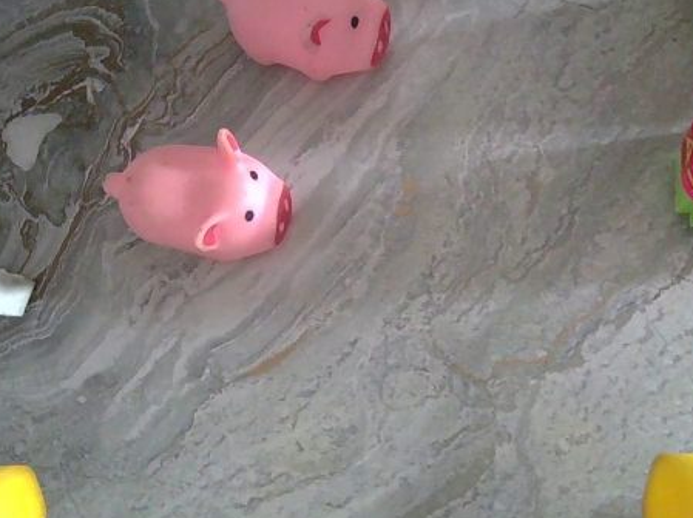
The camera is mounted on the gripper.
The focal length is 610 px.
Tell me the distance from the viewpoint to the point at (318, 233).
Answer:
178 millimeters.
Is the gap between the camera and the point at (516, 116) smaller than 110 millimeters? (Y/N)
Answer:
N.
depth of the point at (240, 258)
Answer:
171 millimeters.
distance from camera to the point at (567, 256)?
Answer:
167 millimeters.
How far away from the viewer does the point at (16, 298) sit?
Answer:
176 millimeters.
